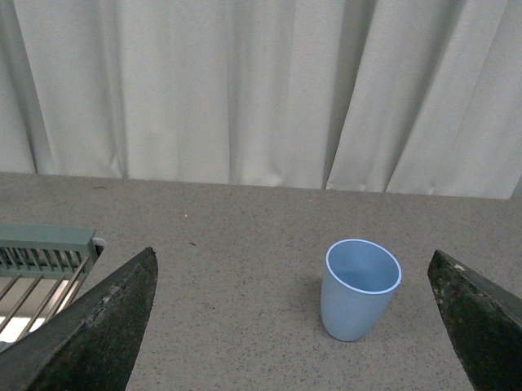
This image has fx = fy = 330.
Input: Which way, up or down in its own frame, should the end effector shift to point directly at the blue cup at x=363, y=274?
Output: down
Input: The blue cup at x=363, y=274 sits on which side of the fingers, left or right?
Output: right
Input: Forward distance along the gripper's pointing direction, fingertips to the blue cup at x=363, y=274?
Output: around 8.5 inches
